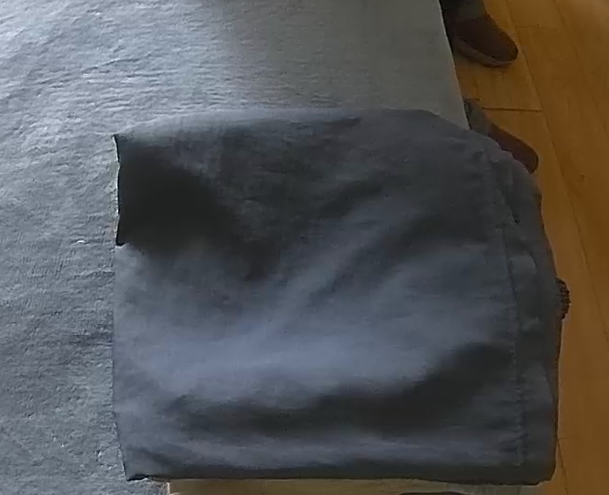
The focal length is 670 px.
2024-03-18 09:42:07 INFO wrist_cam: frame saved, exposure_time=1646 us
1. What's the distance from my viewpoint to the folded dark navy garment at (328, 296)?
Somewhere near 0.376 m.
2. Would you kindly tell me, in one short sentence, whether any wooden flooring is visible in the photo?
Yes, wooden flooring is visible on the right side.
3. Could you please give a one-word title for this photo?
Folded
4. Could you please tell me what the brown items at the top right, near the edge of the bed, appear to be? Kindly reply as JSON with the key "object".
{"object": "shoes"}
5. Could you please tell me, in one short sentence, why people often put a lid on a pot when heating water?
A lid traps heat, so the water boils faster.
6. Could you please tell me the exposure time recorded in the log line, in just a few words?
1646 us
